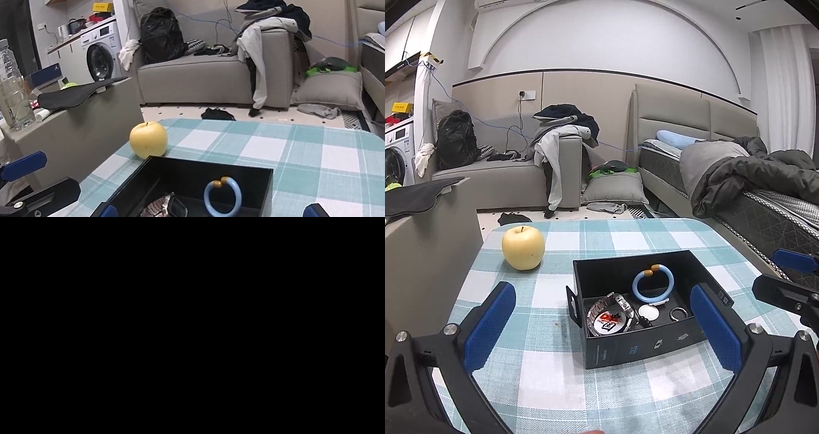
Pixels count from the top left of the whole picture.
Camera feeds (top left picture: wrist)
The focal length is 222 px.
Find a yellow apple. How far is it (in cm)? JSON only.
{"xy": [147, 139], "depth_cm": 39.5}
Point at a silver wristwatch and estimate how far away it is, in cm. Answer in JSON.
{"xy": [165, 215], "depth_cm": 24.6}
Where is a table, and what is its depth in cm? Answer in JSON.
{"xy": [331, 164], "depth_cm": 33.8}
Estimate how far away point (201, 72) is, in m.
1.421
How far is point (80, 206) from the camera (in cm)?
33.0
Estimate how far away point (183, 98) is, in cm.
162.2
